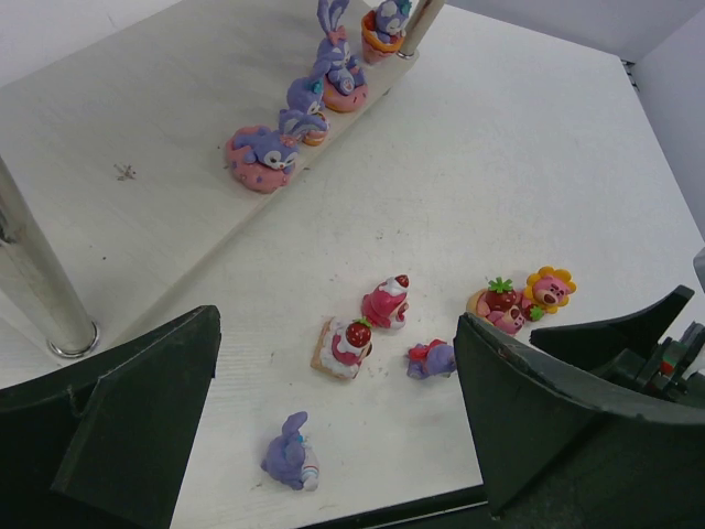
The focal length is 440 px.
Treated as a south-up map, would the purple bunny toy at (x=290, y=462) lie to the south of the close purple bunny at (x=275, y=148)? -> No
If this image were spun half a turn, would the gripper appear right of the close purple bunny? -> No
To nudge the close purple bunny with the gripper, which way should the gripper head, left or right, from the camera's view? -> Left
